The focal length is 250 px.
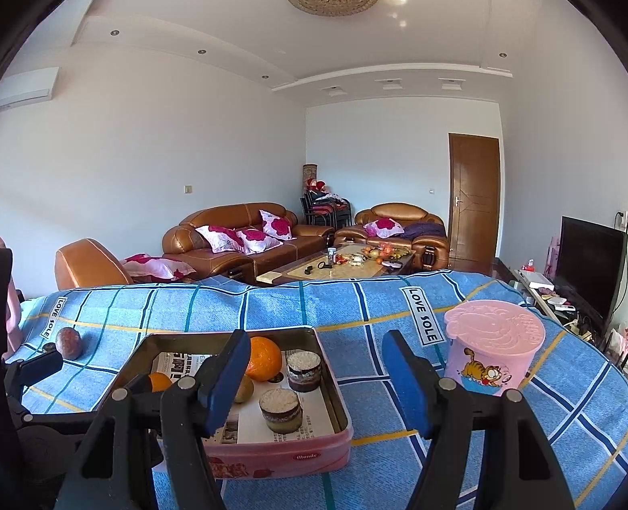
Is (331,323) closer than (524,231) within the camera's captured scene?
Yes

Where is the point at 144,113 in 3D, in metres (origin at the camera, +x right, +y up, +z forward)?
(-1.745, 1.497, 1.786)

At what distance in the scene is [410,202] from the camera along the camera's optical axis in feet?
12.603

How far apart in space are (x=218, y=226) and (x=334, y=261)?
1311 millimetres

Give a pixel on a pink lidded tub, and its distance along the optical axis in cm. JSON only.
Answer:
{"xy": [493, 350], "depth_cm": 14.4}

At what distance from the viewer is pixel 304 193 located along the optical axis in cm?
427.1

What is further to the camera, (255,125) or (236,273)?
(255,125)

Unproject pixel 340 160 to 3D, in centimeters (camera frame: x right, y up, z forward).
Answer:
(48.3, 171.1, 423.6)

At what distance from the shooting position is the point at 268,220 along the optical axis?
3.074m

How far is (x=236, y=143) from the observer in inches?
118.26

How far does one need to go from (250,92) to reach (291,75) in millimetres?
671

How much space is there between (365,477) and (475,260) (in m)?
4.363

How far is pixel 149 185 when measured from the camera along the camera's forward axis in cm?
204.1

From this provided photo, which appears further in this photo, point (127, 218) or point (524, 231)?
point (524, 231)

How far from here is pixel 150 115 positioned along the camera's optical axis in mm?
1861

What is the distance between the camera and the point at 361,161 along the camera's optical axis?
4.081 m

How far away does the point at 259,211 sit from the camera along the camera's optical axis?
3177mm

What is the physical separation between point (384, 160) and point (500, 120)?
91.24 inches
